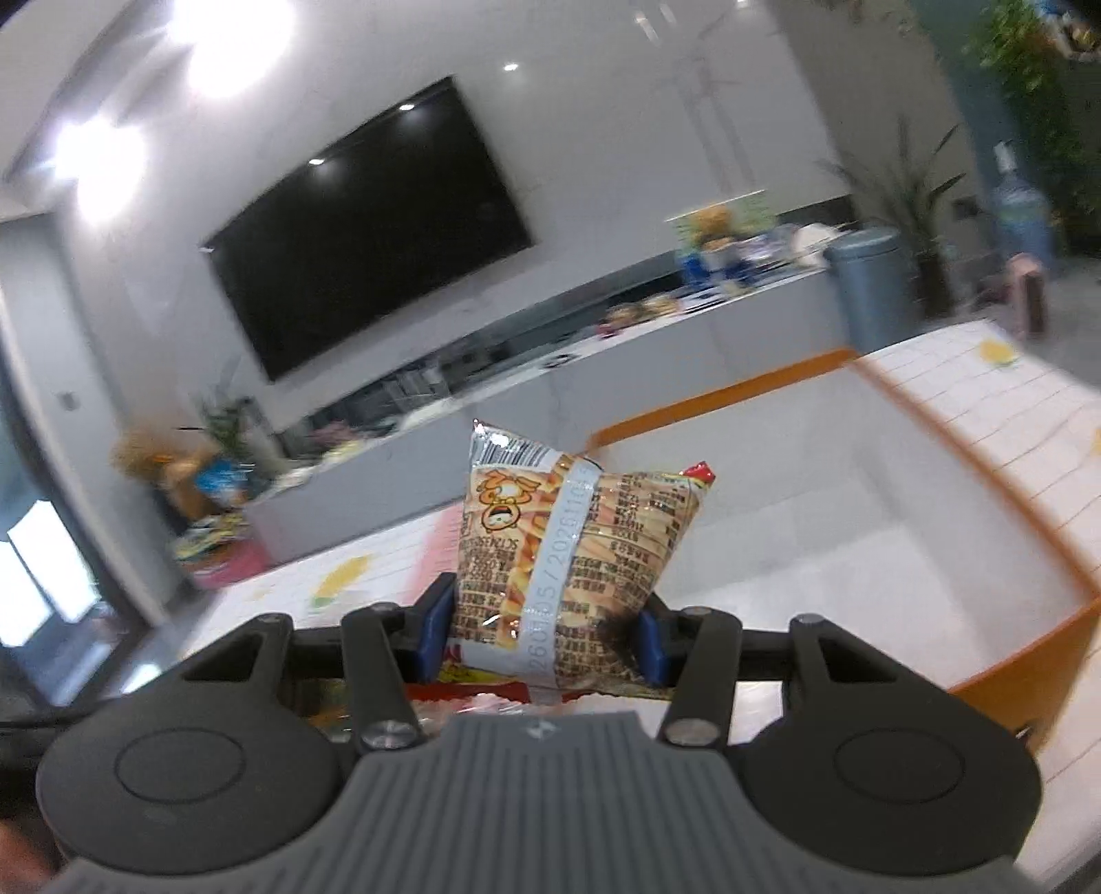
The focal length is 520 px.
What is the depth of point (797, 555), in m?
0.318
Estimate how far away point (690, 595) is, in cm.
33.6
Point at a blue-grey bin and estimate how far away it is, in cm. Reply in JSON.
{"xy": [869, 262], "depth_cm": 110.6}
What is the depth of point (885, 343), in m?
1.201
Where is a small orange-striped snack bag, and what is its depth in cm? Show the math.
Pixel: (563, 547)
Endpoints: (459, 550), (652, 586)
Size in pixels = √((652 − 459)² + (586 − 550)²) = 196 px
Actual size ≈ 4.4 cm
Distance from the camera = focal length × actual size ÷ size in pixels = 520 × 4.4 ÷ 196 = 11.7 cm
